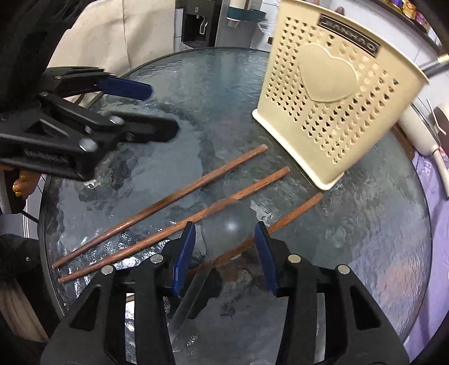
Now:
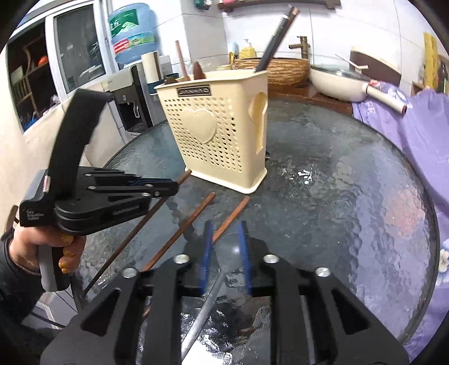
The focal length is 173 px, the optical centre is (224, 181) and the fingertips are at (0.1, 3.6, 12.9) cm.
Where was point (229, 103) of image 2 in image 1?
[391, 86]
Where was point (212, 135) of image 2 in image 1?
[335, 99]
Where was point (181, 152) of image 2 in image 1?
[265, 90]
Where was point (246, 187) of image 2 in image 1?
[322, 181]
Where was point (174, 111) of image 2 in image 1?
[294, 37]
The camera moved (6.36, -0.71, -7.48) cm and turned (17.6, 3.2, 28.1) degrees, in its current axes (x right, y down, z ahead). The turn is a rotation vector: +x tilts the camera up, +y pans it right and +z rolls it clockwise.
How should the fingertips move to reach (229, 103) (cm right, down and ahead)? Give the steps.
Same point in image 1: (391, 86)
Lens distortion: too large to triangulate
Depth ≈ 16.0 cm
Right of the camera ≈ 0.5 cm
Down from the camera ≈ -7.7 cm
From the fingertips = (right, down, depth) − fingertips = (0.5, -7.7, 16.0) − (0.1, 3.6, 12.9) = (0.4, -11.3, 3.1) cm
Between the fingers? no
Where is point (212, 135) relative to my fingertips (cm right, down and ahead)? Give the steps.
Same point in image 1: (335, 99)
Lens distortion: too large to triangulate
Depth ≈ 20.4 cm
Right of the camera ≈ -1.4 cm
Down from the camera ≈ -5.6 cm
From the fingertips = (right, down, depth) − fingertips = (-1.4, -5.6, 20.4) − (0.1, 3.6, 12.9) = (-1.5, -9.2, 7.5) cm
Between the fingers? no
